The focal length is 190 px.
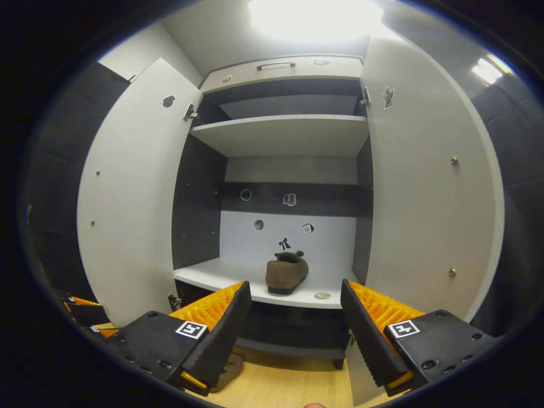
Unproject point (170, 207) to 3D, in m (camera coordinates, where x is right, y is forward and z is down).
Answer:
(-0.265, 0.420, 0.009)

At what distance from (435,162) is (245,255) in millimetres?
639

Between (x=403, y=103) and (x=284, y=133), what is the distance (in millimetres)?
344

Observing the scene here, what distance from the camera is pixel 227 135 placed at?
49.4cm

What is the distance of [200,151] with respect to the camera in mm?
526

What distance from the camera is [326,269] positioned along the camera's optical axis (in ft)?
1.851

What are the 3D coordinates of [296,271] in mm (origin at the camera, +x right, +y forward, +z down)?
(54, 395, 178)

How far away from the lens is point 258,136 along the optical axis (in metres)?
0.497

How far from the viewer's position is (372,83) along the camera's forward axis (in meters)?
0.259

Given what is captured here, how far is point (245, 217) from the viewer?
661mm

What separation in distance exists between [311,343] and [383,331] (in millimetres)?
450

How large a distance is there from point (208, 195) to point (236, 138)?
23.4cm

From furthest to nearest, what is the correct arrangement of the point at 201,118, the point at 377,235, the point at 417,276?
the point at 201,118 → the point at 377,235 → the point at 417,276

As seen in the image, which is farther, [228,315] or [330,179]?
[330,179]

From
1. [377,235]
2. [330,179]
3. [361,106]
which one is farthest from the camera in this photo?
[330,179]

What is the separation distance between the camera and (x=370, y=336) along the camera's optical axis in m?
0.060

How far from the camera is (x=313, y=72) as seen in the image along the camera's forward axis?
0.363 m

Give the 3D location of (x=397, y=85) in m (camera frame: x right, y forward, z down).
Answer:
(0.173, 0.161, -0.202)

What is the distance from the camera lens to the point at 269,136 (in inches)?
19.42

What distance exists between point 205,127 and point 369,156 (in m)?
0.445

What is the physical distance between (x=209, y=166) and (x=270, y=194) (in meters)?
0.242

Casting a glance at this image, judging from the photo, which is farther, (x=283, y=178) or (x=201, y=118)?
(x=283, y=178)

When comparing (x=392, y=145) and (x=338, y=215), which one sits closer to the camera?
(x=392, y=145)
